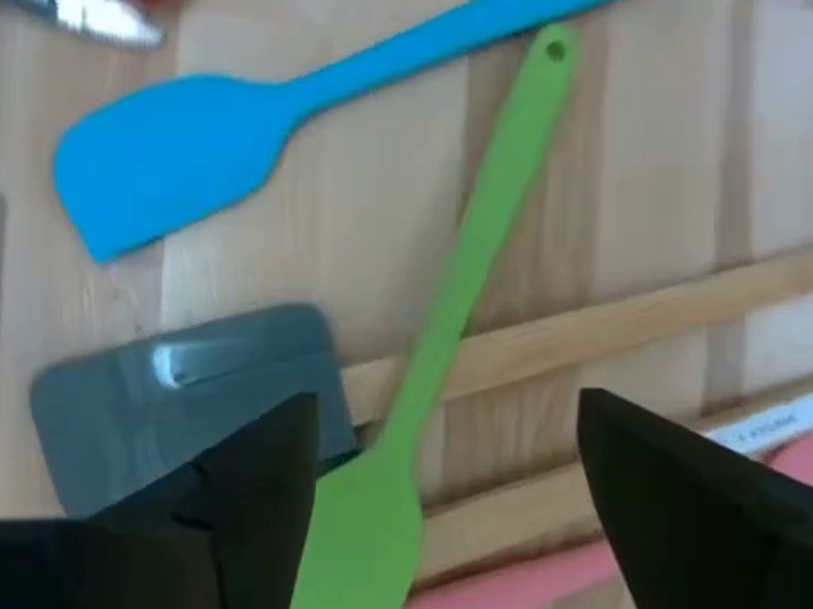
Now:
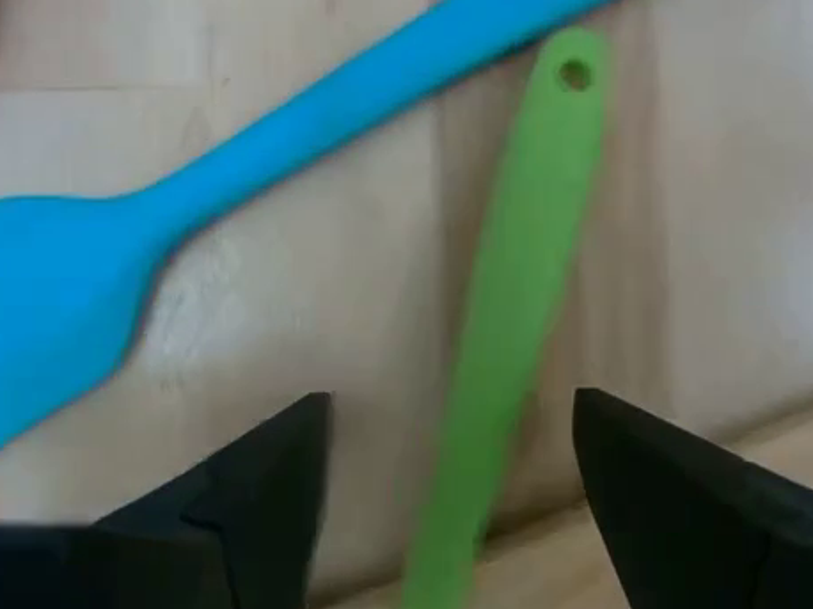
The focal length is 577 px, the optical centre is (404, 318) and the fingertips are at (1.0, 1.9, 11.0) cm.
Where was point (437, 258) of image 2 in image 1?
[458, 160]
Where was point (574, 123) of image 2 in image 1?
[552, 81]
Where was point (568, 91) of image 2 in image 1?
[550, 61]
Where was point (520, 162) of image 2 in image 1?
[518, 101]
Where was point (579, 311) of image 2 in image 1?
[543, 204]
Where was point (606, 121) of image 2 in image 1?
[572, 85]
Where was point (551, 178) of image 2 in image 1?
[535, 113]
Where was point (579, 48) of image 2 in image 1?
[561, 36]
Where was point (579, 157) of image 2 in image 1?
[554, 102]
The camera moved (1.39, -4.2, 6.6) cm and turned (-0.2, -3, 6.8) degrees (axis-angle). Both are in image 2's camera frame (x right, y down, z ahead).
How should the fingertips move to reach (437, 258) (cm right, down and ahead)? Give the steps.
Match in image 1: (458, 160)
Lens distortion: small
With the camera's turn undone = (458, 160) rotated by (0.2, 3, -6.8) degrees = (469, 150)
Shift in y = 150 - 258 = -108 px
Pixels from centre = 150 - 318 = -168 px
Depth = (focal length * move down - pixels from centre * move ahead) / shift = (577 * (-4.2) - (-168) * 6.6) / (-108) = (-2423.4 - (-1108.8)) / (-108) = -1314.6 / (-108) = 12.2 cm
Right of the camera = (x - centre x) * depth / focal length = (437 - 404) * 12.2 / 577 = 0.7 cm
Down from the camera = (y - centre y) * depth / focal length = (258 - 318) * 12.2 / 577 = -1.3 cm
From the fingertips = (right, down, depth) - fingertips = (0.7, -1.3, 12.2) - (1.0, 1.9, 11.0) = (-0.3, -3.2, 1.2) cm
Between the fingers? no
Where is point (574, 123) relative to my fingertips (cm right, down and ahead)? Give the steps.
Match in image 1: (552, 81)
Lens distortion: small
With the camera's turn undone = (552, 81) rotated by (0.2, 3, -6.8) degrees = (555, 57)
Shift in y = 57 - 123 = -66 px
Pixels from centre = 57 - 318 = -261 px
Depth = (focal length * move down - pixels from centre * move ahead) / shift = (577 * (-4.2) - (-261) * 6.6) / (-66) = (-2423.4 - (-1722.6)) / (-66) = -700.8 / (-66) = 10.6 cm
Right of the camera = (x - centre x) * depth / focal length = (574 - 404) * 10.6 / 577 = 3.1 cm
Down from the camera = (y - centre y) * depth / focal length = (123 - 318) * 10.6 / 577 = -3.6 cm
From the fingertips = (right, down, depth) - fingertips = (3.1, -3.6, 10.6) - (1.0, 1.9, 11.0) = (2.1, -5.5, -0.4) cm
Between the fingers? no
